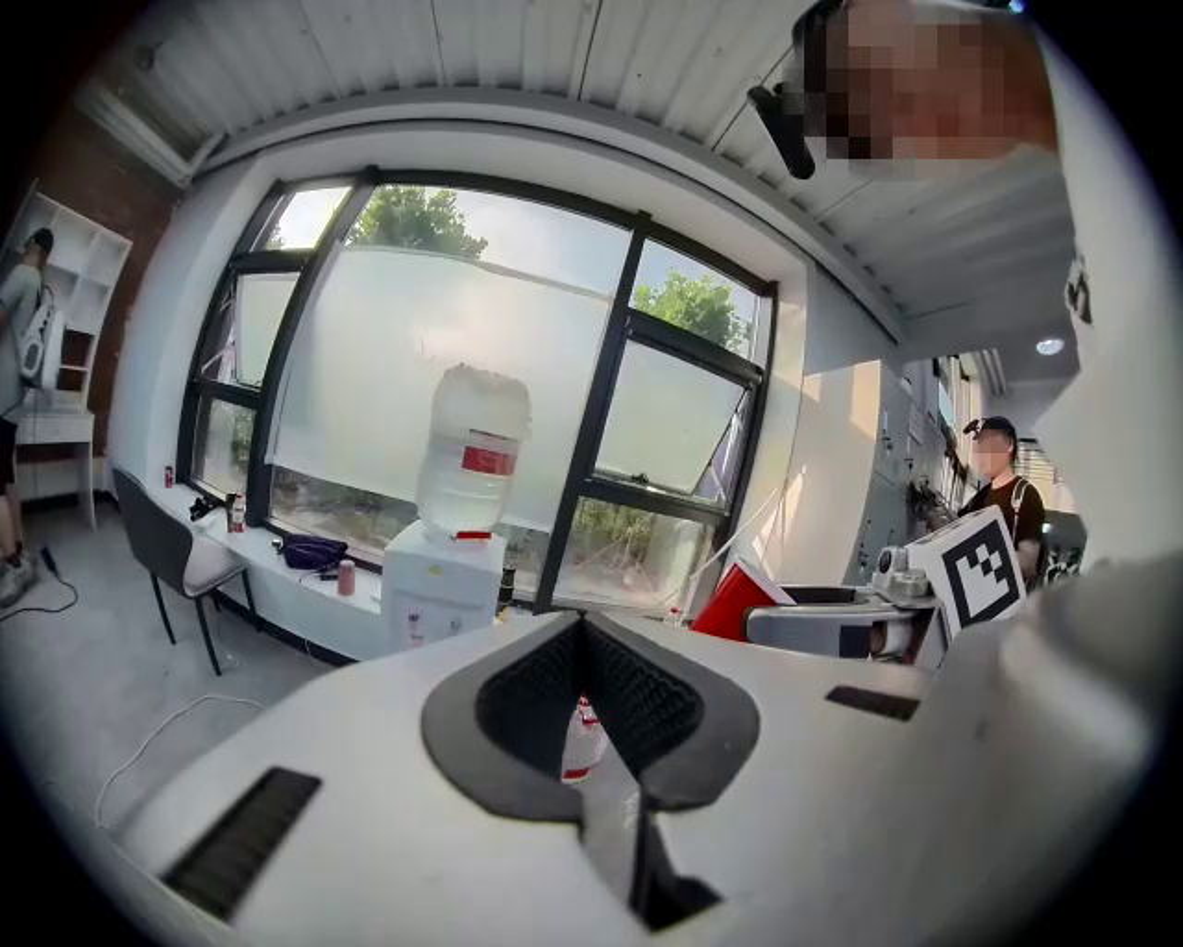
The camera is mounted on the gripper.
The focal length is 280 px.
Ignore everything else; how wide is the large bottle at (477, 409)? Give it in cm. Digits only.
21.9
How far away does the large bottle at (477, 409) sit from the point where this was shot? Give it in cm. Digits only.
63.9
